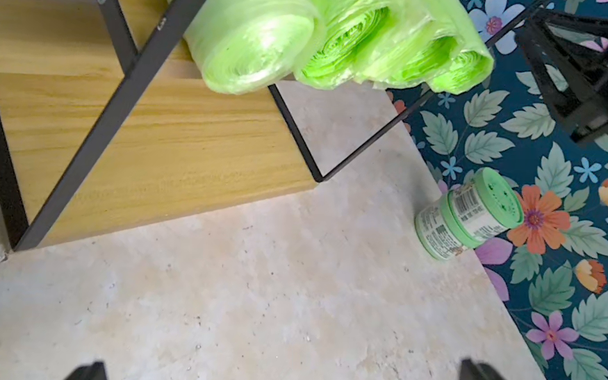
depth to the small green-lidded jar at (470,212): 542 mm
depth to the spot at pixel (48,116): 322 mm
depth to the spot at pixel (110,12): 182 mm
depth to the spot at pixel (25,325): 272 mm
